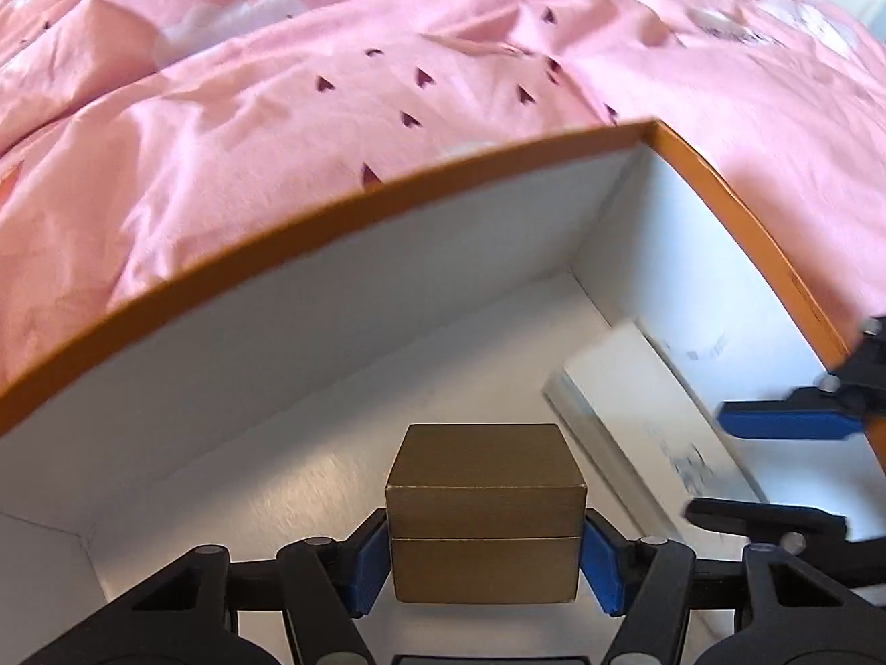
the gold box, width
Roughly 2.1 in.

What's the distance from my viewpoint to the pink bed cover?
Roughly 9.2 in.

